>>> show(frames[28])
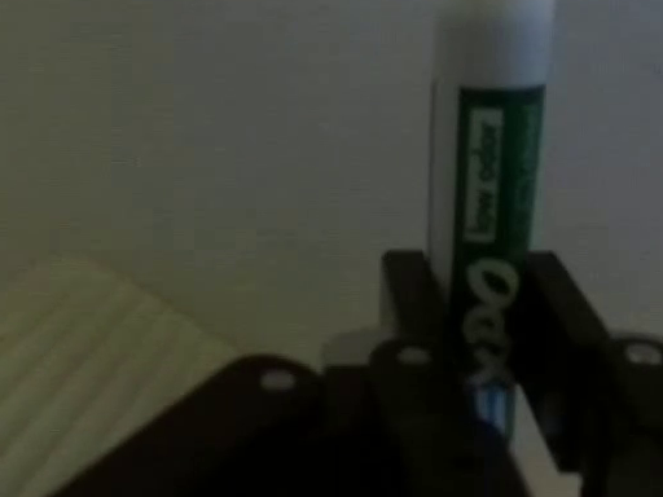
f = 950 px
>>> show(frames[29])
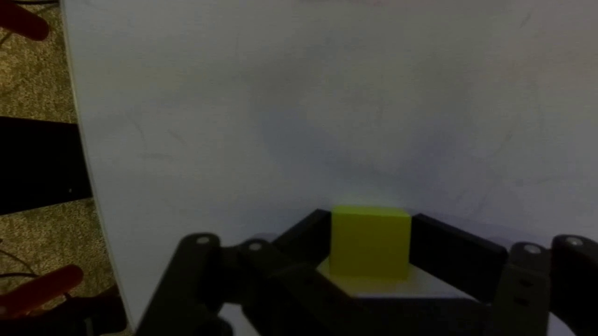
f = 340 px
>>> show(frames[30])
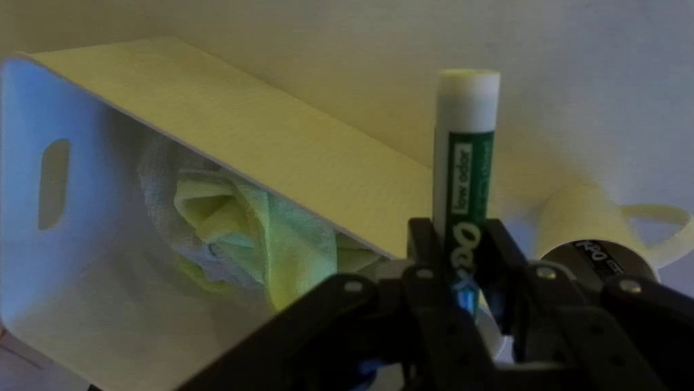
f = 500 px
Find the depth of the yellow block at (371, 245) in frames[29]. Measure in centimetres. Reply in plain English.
Its depth is about 14.4 cm.

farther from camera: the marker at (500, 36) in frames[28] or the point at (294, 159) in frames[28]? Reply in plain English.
the point at (294, 159) in frames[28]

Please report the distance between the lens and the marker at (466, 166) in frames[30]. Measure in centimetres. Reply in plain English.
Looks like 14.9 cm.

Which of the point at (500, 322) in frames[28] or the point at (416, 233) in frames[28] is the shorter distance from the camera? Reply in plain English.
The point at (500, 322) in frames[28] is nearer the lens.

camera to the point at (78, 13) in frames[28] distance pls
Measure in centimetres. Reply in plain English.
Roughly 21.9 cm from the viewpoint.

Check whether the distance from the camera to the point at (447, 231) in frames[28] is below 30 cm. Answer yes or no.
Yes.

